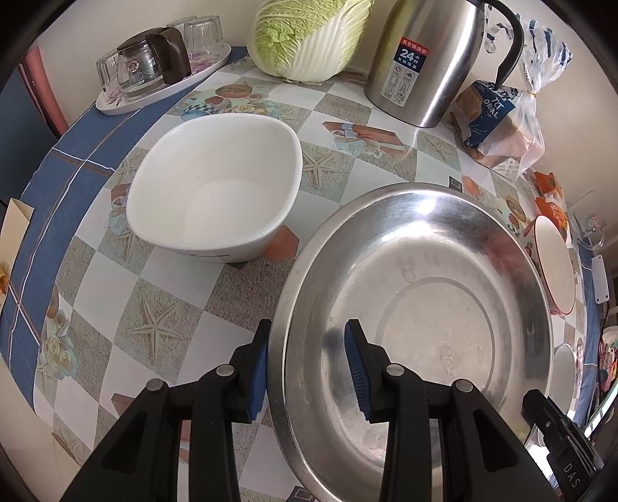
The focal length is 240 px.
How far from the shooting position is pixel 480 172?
25.2 cm

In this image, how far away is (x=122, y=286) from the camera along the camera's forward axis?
154 mm

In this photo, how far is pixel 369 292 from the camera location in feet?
0.484

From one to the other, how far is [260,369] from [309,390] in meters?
0.048

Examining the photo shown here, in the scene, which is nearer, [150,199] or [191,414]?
[191,414]

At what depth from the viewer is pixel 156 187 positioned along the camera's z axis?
5.34 inches

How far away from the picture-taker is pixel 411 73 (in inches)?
7.74

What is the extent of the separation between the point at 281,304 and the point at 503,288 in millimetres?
190

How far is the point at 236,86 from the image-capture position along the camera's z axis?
9.89 inches

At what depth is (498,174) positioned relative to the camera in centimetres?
26.2

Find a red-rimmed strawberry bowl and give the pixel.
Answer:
[553,267]

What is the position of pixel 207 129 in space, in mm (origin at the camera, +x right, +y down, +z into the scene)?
(-77, -103, 148)

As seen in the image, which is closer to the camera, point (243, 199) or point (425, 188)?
point (425, 188)

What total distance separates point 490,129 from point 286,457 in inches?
14.96

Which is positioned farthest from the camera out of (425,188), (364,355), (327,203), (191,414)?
(327,203)

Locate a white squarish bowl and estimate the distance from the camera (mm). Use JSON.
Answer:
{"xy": [213, 193], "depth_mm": 186}

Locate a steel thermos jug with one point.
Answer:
(425, 58)

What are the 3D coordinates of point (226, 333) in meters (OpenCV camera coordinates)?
(-0.058, 0.048, 0.155)

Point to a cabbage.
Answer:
(309,35)

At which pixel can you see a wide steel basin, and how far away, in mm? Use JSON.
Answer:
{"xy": [425, 301], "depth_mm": 150}

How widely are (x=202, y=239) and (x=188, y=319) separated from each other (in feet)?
0.210

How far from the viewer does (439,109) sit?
0.238 m
